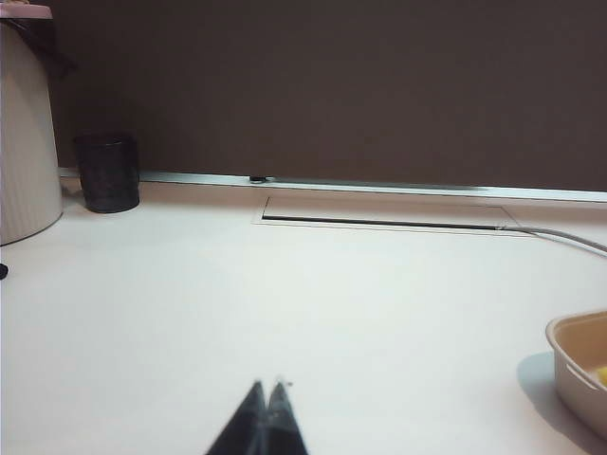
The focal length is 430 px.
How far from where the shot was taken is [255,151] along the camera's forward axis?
700mm

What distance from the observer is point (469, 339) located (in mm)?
387

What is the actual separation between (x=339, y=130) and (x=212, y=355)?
0.434m

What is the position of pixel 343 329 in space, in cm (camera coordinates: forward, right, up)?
(39.3, 2.9, -9.2)

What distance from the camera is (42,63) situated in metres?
0.498

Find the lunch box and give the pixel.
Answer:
[580,364]

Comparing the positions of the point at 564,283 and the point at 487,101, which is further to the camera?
the point at 487,101

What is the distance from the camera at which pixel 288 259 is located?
0.511 metres

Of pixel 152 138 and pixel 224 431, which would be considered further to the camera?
pixel 152 138

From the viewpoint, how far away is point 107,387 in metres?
0.321

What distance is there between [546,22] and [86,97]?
2.234ft

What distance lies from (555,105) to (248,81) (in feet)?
1.516

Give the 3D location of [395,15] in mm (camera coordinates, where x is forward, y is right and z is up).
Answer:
(602, 116, 297)

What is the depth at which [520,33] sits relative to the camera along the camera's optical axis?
606mm

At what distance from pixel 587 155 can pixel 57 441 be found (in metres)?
0.766

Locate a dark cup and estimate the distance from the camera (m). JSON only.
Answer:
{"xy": [107, 172], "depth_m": 0.590}

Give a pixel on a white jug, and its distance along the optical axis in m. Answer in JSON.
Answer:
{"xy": [27, 124], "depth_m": 0.494}

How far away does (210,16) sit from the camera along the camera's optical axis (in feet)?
2.000

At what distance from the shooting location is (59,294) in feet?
1.396
